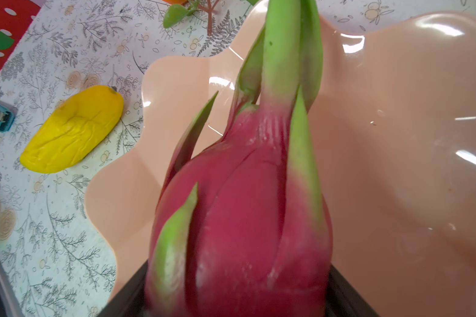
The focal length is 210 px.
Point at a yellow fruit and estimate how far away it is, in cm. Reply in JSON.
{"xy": [80, 123], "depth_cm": 21.9}
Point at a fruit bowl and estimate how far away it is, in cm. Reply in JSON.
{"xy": [426, 175], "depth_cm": 12.7}
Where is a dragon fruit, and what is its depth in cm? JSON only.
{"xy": [248, 257], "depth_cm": 6.1}
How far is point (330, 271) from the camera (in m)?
0.078
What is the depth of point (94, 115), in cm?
22.4
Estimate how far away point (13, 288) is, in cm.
24.4
